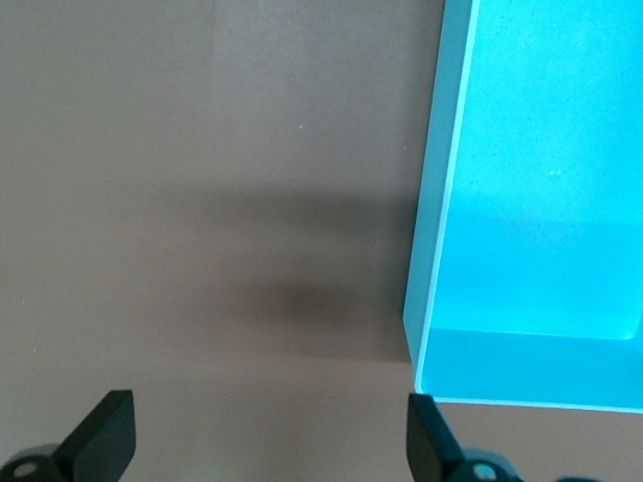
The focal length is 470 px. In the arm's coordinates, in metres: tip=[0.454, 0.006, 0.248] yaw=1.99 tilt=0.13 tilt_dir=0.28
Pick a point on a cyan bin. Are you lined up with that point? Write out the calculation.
Cyan bin: pixel (547, 289)
Spot straight below the gripper: (295, 233)
Error right in the picture ≈ 0.228 m
Error up in the picture ≈ -0.054 m
Picture right, in the arm's axes = (cos(yaw), sin(yaw)) = (cos(1.99), sin(1.99)) = (-0.407, 0.913)
Picture up, in the arm's axes = (-sin(yaw), cos(yaw)) = (-0.913, -0.407)
Move = error right * picture right + error up * picture up = 0.228 * (-0.407, 0.913) + (-0.054) * (-0.913, -0.407) = (-0.043, 0.230) m
Target = tip + move = (0.454, 0.006) + (-0.043, 0.230) = (0.411, 0.236) m
Length of the move = sqrt((-0.043)^2 + 0.230^2) = 0.234 m
Lined up (within 0.02 m)? 0.234 >= 0.02, so no
